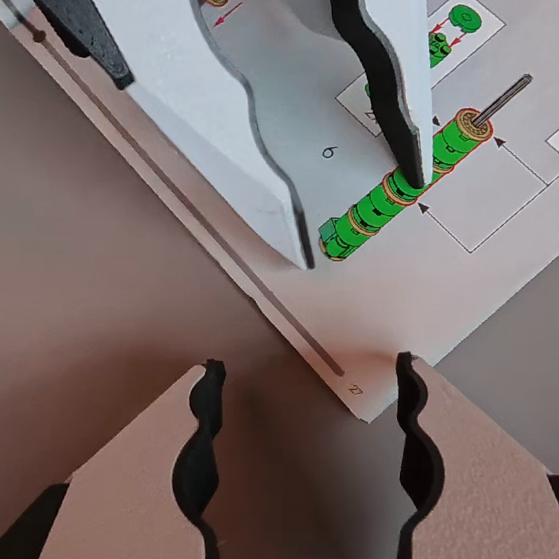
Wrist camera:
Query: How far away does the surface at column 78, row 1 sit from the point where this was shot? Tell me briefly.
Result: 129 mm from the camera.
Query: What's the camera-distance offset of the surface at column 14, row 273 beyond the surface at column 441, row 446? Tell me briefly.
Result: Roughly 100 mm farther from the camera.
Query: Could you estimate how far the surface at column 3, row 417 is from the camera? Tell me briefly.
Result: 174 mm.
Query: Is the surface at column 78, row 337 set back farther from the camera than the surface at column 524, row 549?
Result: Yep
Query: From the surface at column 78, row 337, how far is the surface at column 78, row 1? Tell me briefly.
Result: Close to 93 mm.
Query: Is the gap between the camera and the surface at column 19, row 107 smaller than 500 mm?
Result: Yep
